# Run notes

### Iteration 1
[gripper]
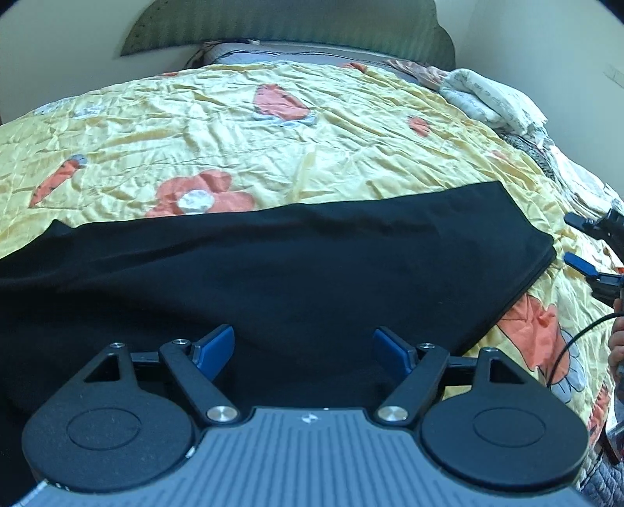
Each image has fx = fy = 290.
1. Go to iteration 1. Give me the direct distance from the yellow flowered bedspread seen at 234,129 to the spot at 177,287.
approximately 25.6 centimeters

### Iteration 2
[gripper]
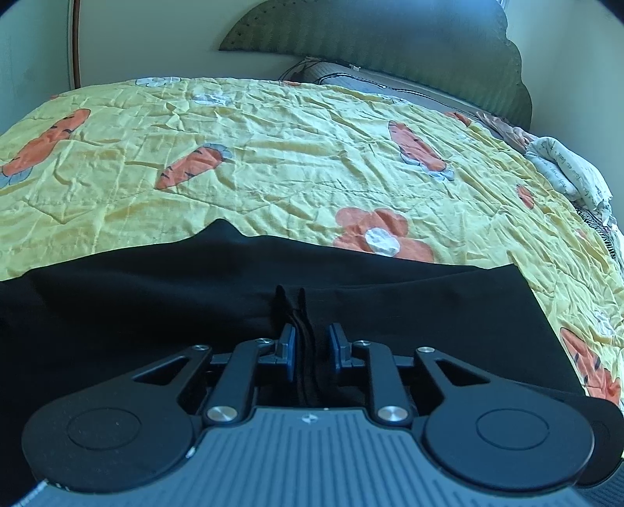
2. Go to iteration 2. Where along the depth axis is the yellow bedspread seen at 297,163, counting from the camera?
approximately 32.3 centimeters

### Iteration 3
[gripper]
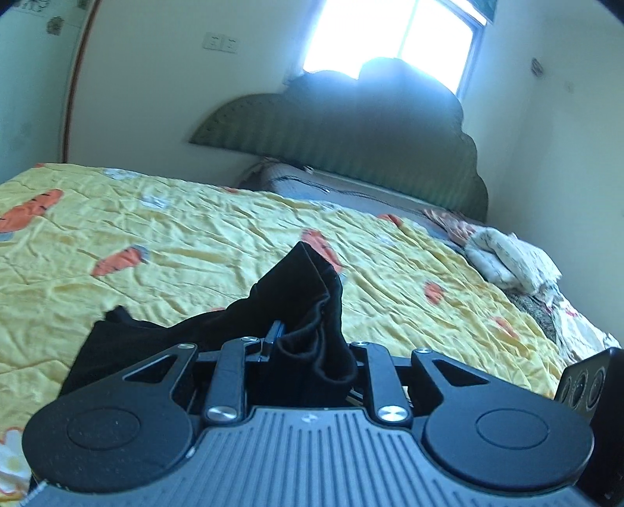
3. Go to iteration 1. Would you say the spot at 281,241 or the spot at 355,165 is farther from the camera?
the spot at 355,165
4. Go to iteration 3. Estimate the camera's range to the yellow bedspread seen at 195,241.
approximately 47.0 centimeters

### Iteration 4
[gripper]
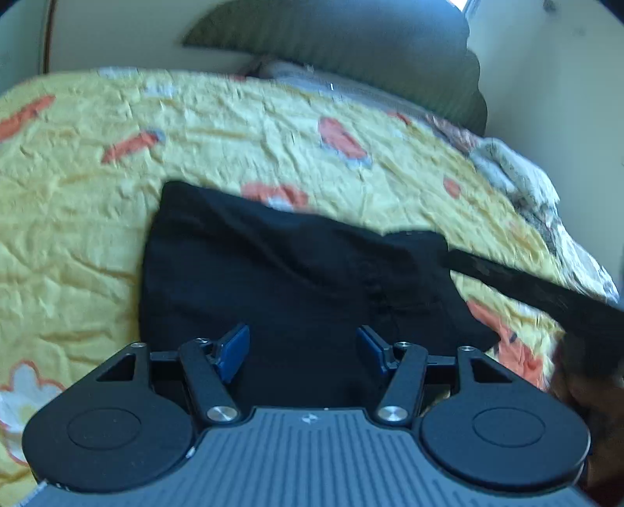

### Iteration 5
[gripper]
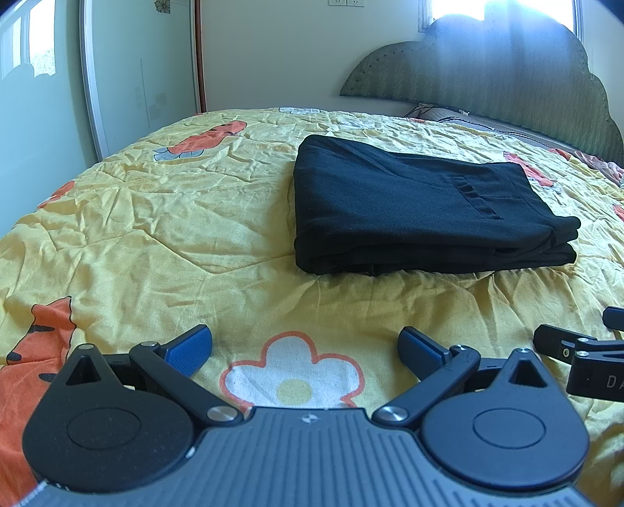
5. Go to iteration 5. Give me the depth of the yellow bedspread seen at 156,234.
approximately 22.1 centimeters
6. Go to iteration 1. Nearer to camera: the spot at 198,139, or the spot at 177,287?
the spot at 177,287
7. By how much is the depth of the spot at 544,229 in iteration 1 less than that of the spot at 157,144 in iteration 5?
11.2 centimeters
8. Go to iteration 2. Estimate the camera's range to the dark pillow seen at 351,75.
approximately 94.0 centimeters
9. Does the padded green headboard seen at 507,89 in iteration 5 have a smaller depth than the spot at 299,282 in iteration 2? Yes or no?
no
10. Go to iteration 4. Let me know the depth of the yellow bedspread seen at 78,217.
approximately 19.8 centimeters
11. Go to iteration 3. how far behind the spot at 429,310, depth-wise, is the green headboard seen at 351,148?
approximately 98.7 centimeters
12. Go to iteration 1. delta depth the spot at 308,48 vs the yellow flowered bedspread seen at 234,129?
approximately 78.8 centimeters
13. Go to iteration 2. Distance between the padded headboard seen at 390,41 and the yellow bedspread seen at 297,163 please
approximately 130.8 centimeters
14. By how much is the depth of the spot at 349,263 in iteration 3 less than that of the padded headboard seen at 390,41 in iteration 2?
51.0 centimeters
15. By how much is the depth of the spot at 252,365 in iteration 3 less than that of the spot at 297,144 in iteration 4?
33.1 centimeters
